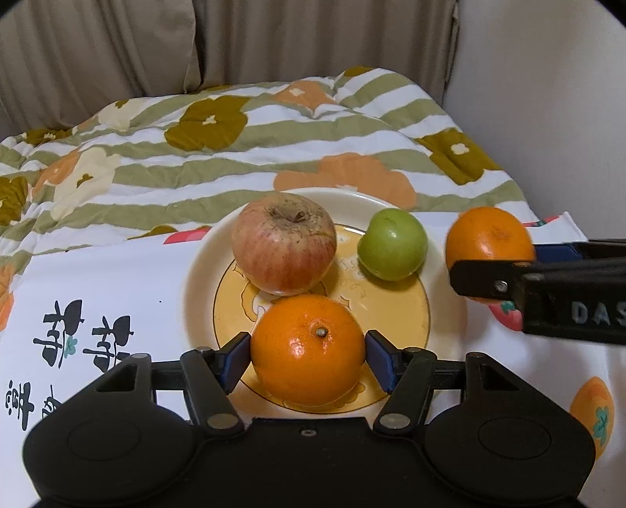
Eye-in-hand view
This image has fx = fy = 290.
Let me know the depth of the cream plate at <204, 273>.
Approximately 209 millimetres
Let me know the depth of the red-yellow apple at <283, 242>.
Approximately 171 millimetres
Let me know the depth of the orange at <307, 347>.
Approximately 128 millimetres
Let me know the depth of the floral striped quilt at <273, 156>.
Approximately 639 millimetres
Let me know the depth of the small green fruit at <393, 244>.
Approximately 197 millimetres
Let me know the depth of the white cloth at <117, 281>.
Approximately 231 millimetres
